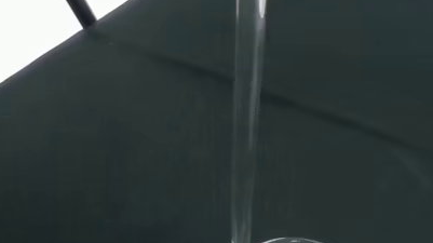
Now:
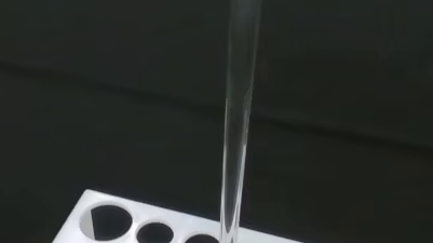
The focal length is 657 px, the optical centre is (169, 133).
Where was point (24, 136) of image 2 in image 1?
[349, 205]
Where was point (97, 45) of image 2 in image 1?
[423, 102]
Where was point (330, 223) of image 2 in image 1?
out of view
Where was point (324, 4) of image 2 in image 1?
out of view
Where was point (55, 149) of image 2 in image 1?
[391, 230]
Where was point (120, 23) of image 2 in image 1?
out of view
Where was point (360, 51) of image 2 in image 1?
out of view
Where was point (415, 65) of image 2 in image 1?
out of view
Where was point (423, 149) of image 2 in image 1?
out of view
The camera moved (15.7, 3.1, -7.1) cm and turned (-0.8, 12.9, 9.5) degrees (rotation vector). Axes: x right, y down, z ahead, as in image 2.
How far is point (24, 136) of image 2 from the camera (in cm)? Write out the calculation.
Same point in image 1: (349, 205)
Lens distortion: small
Corrected for the turn = (349, 205) rotated by (0.8, -12.9, -9.5) degrees = (206, 176)
Parallax in x = 206 - 24 = 182 px
Pixels from centre = 206 - 169 = 37 px
Depth = (focal length · move right - pixels from centre · move ahead) / parallax = (657 · 15.7 - 37 · (-7.1)) / 182 = (10314.9 - (-262.7)) / 182 = 10577.6 / 182 = 58.1 cm
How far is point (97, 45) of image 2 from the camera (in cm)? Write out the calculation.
Same point in image 1: (423, 102)
Lens distortion: small
Corrected for the turn = (423, 102) rotated by (0.8, -12.9, -9.5) degrees = (256, 67)
Parallax in x = 256 - 97 = 159 px
Pixels from centre = 256 - 169 = 87 px
Depth = (focal length · move right - pixels from centre · move ahead) / parallax = (657 · 15.7 - 87 · (-7.1)) / 159 = (10314.9 - (-617.7)) / 159 = 10932.6 / 159 = 68.8 cm
